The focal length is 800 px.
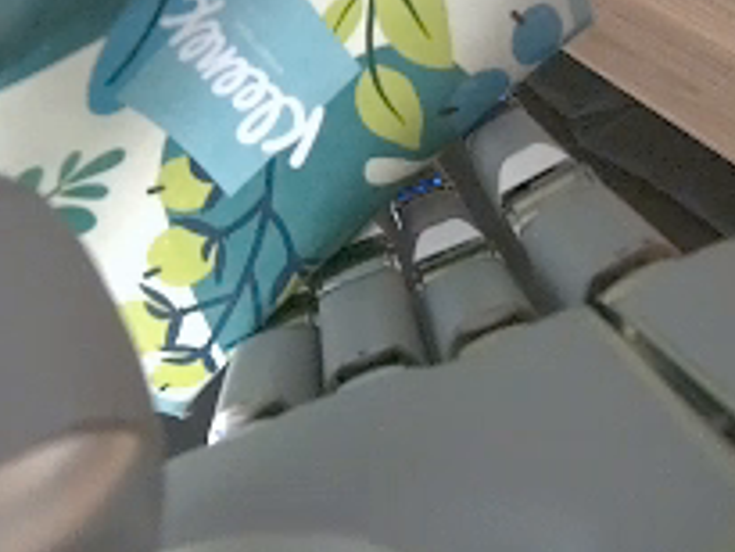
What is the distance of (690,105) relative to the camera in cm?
62.5

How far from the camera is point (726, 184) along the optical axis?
64.3 cm

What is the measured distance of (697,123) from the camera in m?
0.637

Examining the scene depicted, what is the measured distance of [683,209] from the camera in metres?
0.660

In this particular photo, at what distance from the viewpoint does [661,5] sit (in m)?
0.527

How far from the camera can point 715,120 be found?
601 millimetres
